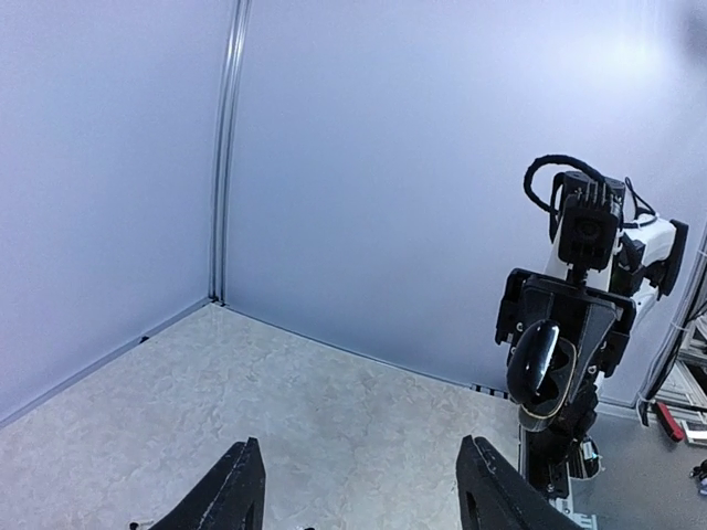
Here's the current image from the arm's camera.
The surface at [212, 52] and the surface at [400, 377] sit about 75.5 centimetres from each other.
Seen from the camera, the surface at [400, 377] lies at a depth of 71.4 centimetres.
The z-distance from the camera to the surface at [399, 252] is 75.4 centimetres.
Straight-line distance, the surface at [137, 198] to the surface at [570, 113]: 78.8 centimetres.
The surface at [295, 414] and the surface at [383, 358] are 29.5 centimetres apart.
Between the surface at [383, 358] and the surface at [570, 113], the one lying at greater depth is the surface at [383, 358].
